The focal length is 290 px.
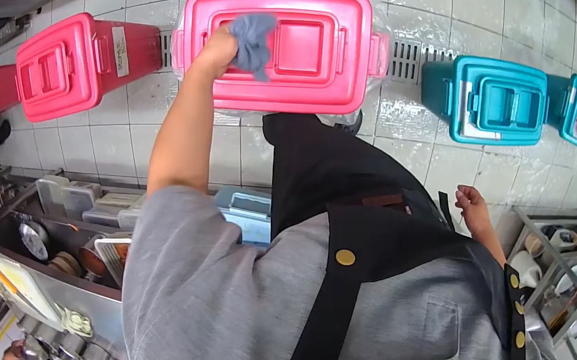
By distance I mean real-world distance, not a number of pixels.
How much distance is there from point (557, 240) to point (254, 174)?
1691 millimetres

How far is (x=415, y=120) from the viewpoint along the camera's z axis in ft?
3.940

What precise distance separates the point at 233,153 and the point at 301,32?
816 millimetres

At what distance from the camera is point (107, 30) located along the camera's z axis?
27.27 inches

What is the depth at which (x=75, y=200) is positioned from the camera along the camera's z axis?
1.172 metres

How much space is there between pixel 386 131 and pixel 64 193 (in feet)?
5.456

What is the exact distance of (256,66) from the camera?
50.3cm

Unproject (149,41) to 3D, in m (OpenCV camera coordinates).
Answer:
(-0.625, -0.624, 1.072)

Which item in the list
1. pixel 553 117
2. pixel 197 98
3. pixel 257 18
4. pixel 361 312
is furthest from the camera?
pixel 553 117

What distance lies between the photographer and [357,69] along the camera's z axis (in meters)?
0.623

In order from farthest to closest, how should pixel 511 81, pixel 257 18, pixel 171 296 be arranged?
pixel 511 81
pixel 257 18
pixel 171 296

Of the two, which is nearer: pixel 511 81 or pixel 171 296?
pixel 171 296

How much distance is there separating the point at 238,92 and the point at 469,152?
1.150m

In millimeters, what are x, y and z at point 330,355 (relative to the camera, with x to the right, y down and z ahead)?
(26, 110, 154)

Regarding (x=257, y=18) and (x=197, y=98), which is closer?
(x=197, y=98)

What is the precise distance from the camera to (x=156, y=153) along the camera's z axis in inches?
14.16

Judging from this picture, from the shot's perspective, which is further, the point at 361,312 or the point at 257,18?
the point at 257,18

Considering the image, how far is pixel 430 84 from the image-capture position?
1.040 m

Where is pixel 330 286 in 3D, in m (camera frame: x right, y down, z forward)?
(0.031, 0.077, 0.198)

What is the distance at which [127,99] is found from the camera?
1227 mm

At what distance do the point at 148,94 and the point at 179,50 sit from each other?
2.343 feet

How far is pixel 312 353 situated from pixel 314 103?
0.585 m

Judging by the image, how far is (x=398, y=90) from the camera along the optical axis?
45.27 inches
